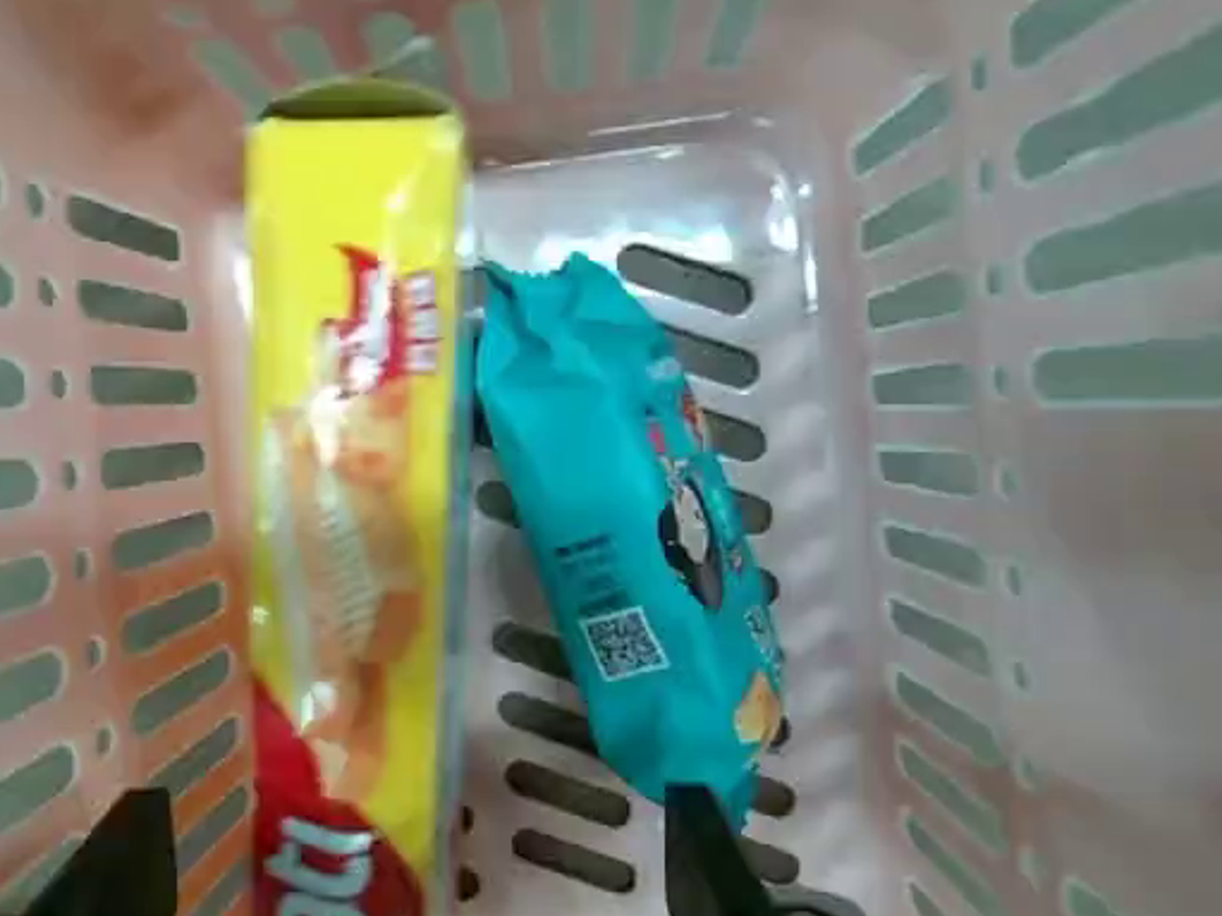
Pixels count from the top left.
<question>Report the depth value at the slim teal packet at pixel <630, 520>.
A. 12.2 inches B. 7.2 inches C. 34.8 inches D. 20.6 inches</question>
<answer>B</answer>
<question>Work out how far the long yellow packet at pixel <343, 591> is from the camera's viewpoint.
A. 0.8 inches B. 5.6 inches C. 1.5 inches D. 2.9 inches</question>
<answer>B</answer>
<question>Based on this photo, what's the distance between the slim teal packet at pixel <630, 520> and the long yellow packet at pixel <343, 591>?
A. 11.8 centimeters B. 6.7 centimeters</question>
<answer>B</answer>
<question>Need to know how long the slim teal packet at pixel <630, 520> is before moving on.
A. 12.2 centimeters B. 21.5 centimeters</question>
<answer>A</answer>
